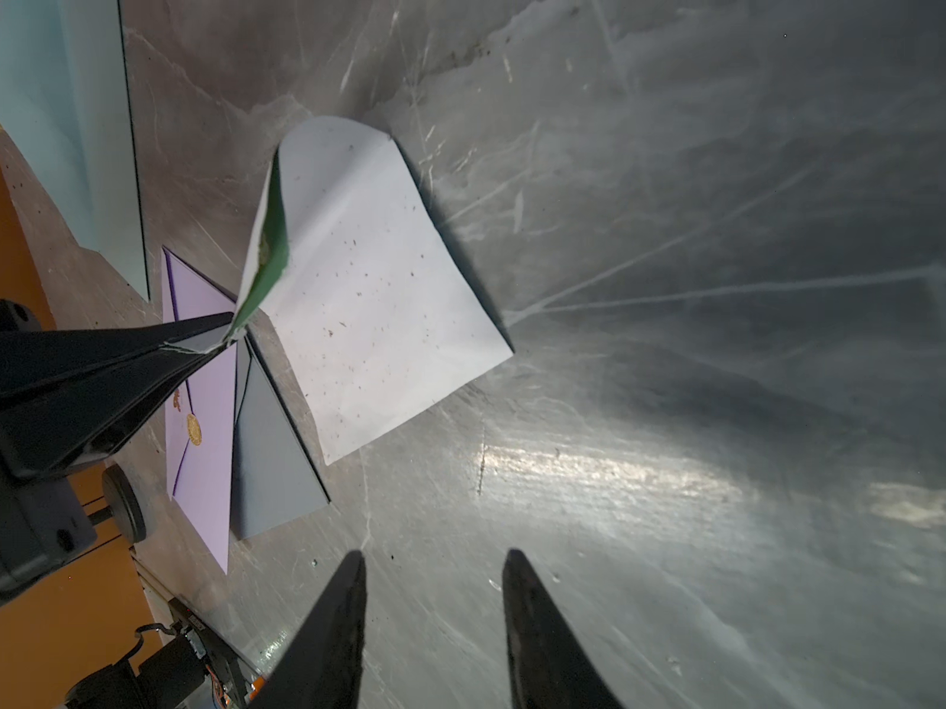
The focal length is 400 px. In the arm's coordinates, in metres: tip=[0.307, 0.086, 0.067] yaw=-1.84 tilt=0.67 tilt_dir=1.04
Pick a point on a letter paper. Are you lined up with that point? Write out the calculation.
Letter paper: pixel (389, 308)
Where the gripper would land, going straight down: (539, 458)
Error right in the picture ≈ -0.069 m
Error up in the picture ≈ 0.041 m
Picture right, in the arm's axes = (cos(yaw), sin(yaw)) = (cos(-1.84), sin(-1.84)) = (-0.266, -0.964)
Picture up, in the arm's axes = (-sin(yaw), cos(yaw)) = (0.964, -0.266)
Move = error right × picture right + error up × picture up = -0.069 × (-0.266, -0.964) + 0.041 × (0.964, -0.266) = (0.058, 0.056) m
Target = tip + move = (0.307, 0.086) + (0.058, 0.056) = (0.365, 0.142) m
Length of the move = √(0.058² + 0.056²) = 0.081 m
Lined up (within 0.02 m)? 0.081 ≥ 0.02, so no
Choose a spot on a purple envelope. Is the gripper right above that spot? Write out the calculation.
Purple envelope: pixel (204, 430)
Where the gripper would land, going straight down: (539, 458)
Error right in the picture ≈ -0.254 m
Error up in the picture ≈ -0.069 m, ignoring height (the point only appears above the landing spot because of the viewpoint)
Picture right, in the arm's axes = (cos(yaw), sin(yaw)) = (cos(-1.84), sin(-1.84)) = (-0.266, -0.964)
Picture up, in the arm's axes = (-sin(yaw), cos(yaw)) = (0.964, -0.266)
Move = error right × picture right + error up × picture up = -0.254 × (-0.266, -0.964) + (-0.069) × (0.964, -0.266) = (0.001, 0.263) m
Target = tip + move = (0.307, 0.086) + (0.001, 0.263) = (0.308, 0.349) m
Length of the move = √(0.001² + 0.263²) = 0.263 m
Lined up (within 0.02 m)? 0.263 ≥ 0.02, so no
